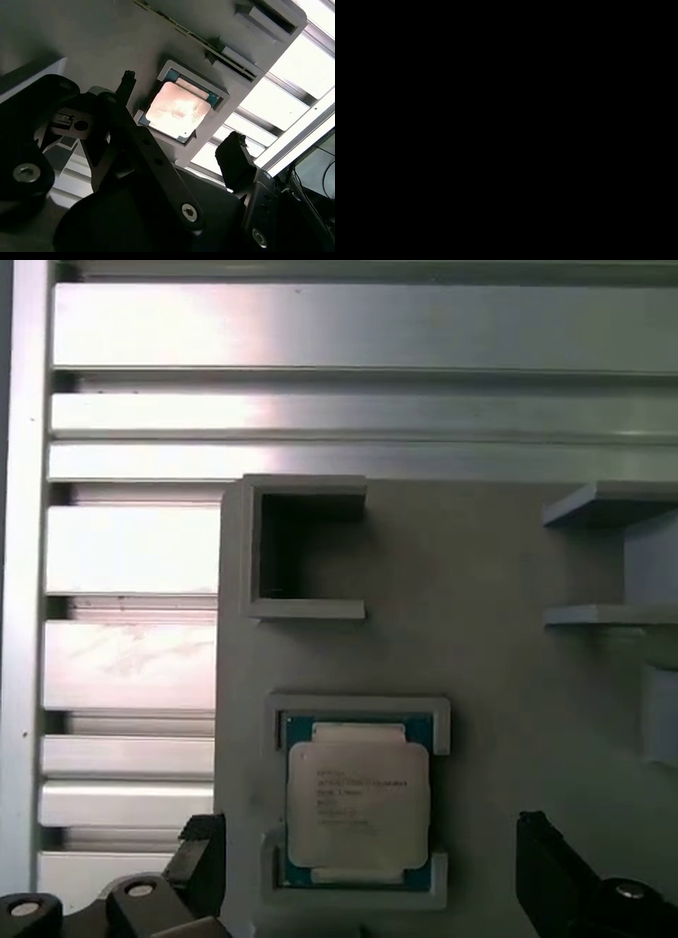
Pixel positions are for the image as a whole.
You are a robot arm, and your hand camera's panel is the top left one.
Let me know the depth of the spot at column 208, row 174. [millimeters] approximately 238 millimeters
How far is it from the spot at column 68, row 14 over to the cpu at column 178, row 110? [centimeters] approximately 10.5 centimeters
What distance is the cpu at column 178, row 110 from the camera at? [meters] approximately 0.168 meters
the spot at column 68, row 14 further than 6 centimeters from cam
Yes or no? yes
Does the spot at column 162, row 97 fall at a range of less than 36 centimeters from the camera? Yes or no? yes
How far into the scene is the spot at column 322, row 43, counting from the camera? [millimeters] approximately 159 millimeters
